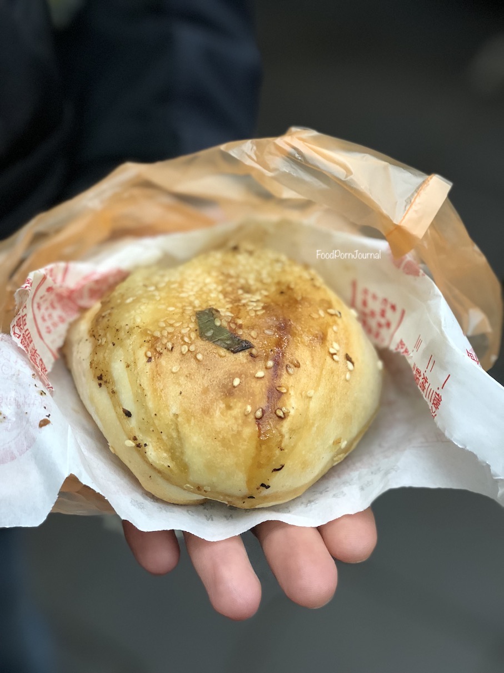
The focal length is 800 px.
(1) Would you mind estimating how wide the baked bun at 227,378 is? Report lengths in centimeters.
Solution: About 9.5 cm
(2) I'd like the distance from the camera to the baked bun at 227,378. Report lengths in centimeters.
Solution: About 23.7 cm
